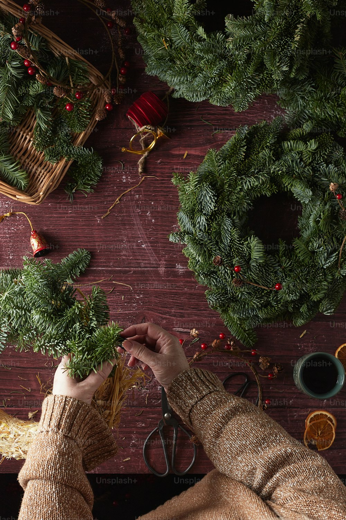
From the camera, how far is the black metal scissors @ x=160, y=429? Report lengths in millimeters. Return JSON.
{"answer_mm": 800}
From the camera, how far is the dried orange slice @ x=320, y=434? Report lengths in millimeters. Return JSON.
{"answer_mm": 810}
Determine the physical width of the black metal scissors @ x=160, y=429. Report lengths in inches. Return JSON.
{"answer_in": 2.9}
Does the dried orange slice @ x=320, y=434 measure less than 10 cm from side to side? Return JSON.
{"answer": true}
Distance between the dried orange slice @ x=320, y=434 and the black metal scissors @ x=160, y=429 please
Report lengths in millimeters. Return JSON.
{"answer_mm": 254}
